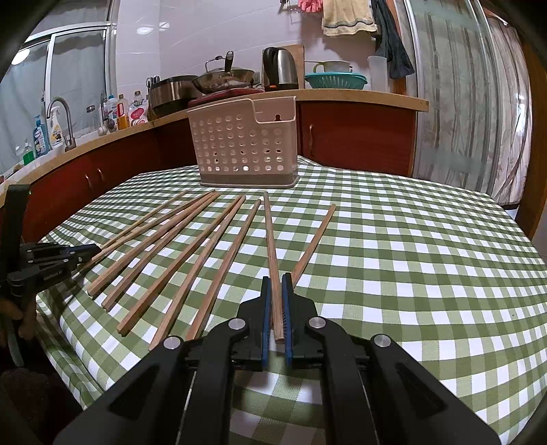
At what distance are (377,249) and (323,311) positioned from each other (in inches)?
3.54

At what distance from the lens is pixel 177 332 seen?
0.124 meters

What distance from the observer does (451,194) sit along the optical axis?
0.283 meters

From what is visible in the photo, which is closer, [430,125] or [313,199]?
[313,199]

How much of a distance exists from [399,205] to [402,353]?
0.250 metres

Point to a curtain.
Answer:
[472, 103]

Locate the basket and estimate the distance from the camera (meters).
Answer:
(244, 144), 0.301 meters

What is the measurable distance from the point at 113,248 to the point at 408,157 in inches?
29.42

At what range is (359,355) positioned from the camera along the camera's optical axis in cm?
6.1

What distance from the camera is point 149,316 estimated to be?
5.24 inches

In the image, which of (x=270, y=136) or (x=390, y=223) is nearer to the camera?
(x=390, y=223)

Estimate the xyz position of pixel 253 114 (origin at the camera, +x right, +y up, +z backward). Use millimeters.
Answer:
(-32, 167, -268)

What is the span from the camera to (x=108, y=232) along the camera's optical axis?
0.254 meters

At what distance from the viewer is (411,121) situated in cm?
47.0

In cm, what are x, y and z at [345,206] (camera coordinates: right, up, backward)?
(9.0, 3.1, -26.0)

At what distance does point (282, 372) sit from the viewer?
9.9 cm

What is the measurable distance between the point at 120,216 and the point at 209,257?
24.5 centimetres

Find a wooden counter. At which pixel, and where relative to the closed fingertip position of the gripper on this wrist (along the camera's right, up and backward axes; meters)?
[342,98], offset (0.195, 0.424, -0.372)

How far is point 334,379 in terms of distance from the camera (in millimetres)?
48

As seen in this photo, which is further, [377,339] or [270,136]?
[270,136]
